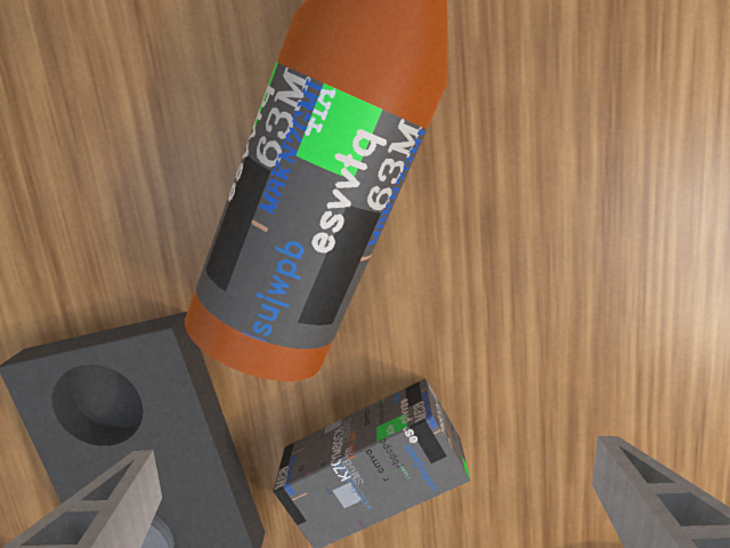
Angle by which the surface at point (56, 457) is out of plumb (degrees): 90
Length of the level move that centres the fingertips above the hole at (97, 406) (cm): 14.6
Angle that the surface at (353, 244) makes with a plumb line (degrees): 46
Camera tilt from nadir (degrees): 17
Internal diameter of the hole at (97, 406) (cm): 4.3
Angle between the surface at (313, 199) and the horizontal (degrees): 3
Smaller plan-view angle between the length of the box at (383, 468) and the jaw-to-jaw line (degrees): 27
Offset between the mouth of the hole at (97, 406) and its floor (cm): 1.6
